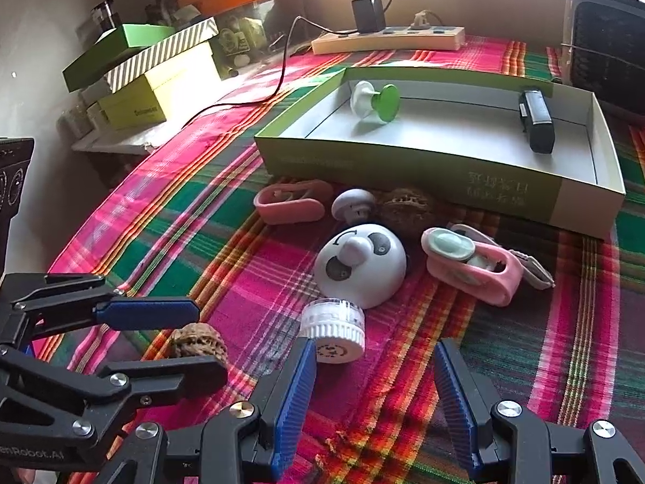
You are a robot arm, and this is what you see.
Query: How about the white ribbed cap, does it exceed 2.3 inches across?
Result: No.
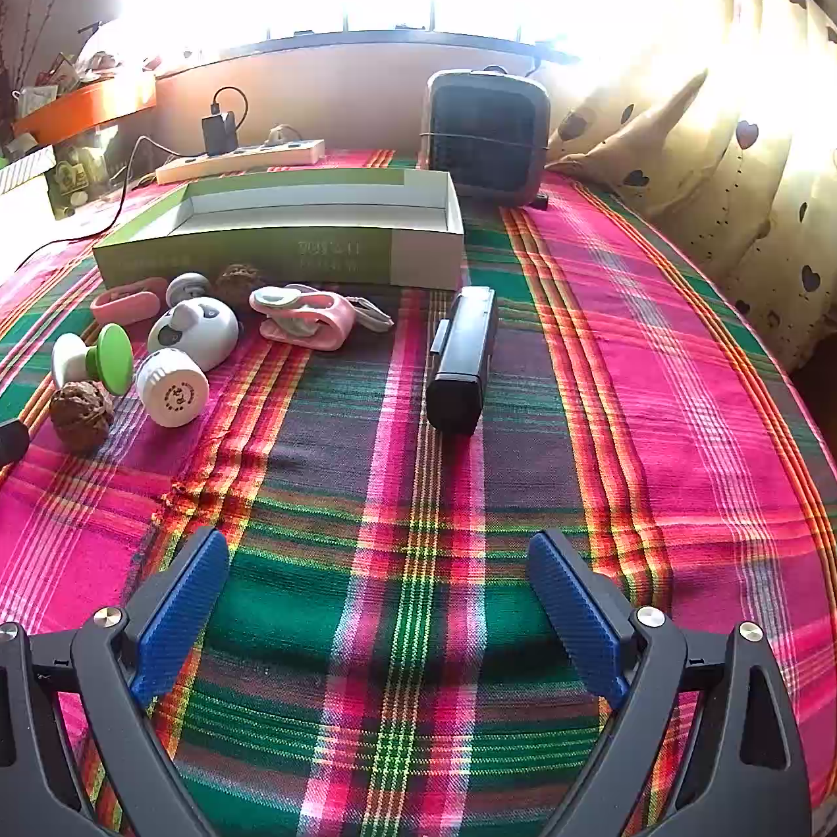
Query: How about the black case, does it exceed 0.32 inches across?
Result: Yes.
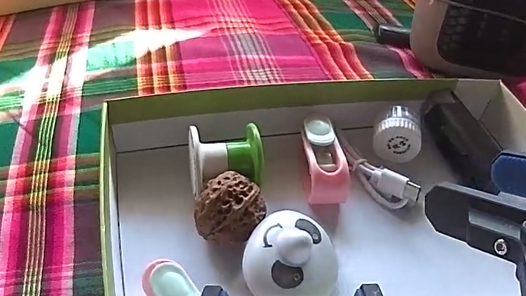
Query: How about the walnut, does it exceed 0.4 inches across?
Result: Yes.
